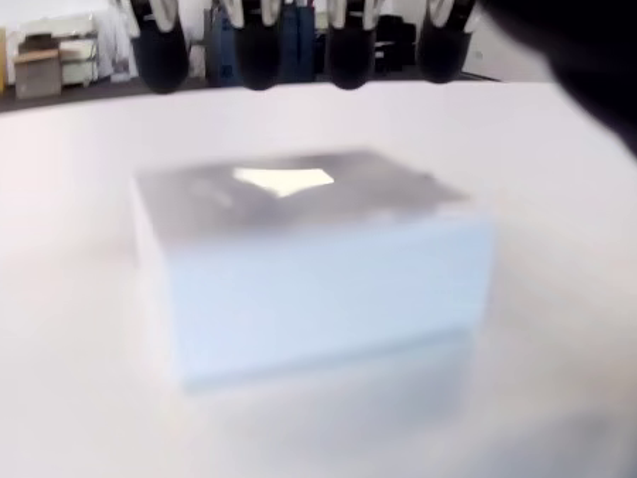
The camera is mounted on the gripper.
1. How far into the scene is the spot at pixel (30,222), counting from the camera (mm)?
About 178 mm.
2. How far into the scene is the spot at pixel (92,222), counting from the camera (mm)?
About 177 mm.
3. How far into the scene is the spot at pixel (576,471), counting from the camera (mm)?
About 77 mm.
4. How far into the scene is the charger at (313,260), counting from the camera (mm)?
About 100 mm.
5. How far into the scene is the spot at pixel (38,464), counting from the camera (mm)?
About 76 mm.
